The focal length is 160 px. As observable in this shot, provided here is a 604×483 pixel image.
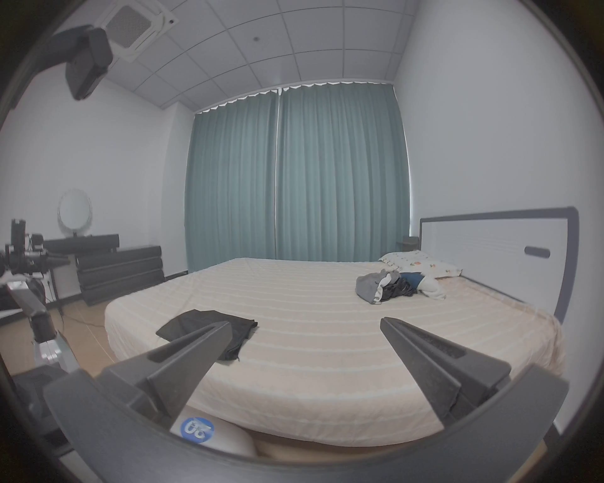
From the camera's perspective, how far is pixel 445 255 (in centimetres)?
103.8

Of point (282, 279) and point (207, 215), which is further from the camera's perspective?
point (207, 215)

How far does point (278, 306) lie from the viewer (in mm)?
694

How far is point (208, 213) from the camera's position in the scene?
2239 millimetres

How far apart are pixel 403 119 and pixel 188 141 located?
3.322 meters

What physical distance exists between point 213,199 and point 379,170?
2303 millimetres

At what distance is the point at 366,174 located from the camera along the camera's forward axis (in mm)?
1812

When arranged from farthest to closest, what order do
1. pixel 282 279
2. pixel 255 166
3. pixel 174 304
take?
1. pixel 255 166
2. pixel 282 279
3. pixel 174 304

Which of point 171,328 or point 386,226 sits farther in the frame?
point 386,226

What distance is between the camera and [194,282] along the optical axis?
0.917 m

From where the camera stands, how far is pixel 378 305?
2.195 ft

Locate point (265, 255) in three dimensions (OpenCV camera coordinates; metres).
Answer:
(-0.476, 0.182, 2.134)

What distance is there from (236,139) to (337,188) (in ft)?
5.418

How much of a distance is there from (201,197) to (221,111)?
1.487 m

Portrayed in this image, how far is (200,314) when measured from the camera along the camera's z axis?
0.546 metres

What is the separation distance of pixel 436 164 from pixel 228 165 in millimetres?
2518

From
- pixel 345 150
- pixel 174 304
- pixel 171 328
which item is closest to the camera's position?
pixel 171 328

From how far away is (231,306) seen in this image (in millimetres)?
668

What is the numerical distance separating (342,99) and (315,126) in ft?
1.915

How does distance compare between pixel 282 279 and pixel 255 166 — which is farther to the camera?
pixel 255 166

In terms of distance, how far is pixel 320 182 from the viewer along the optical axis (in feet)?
6.318

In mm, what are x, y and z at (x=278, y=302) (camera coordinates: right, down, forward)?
(-106, 281, 725)

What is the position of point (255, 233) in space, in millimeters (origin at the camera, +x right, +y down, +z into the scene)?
(-617, -106, 2131)
